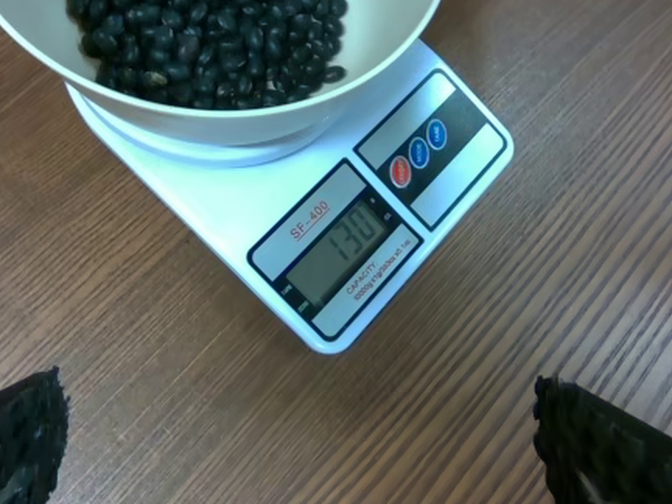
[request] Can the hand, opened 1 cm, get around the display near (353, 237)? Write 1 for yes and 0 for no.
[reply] 0
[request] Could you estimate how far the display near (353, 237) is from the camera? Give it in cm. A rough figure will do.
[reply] I'd estimate 24 cm.
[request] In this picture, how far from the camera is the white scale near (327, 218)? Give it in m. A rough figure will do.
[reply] Around 0.24 m.
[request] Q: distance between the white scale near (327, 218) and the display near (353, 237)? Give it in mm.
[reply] Just about 15 mm.
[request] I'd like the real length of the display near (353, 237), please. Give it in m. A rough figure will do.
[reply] My estimate is 0.05 m.
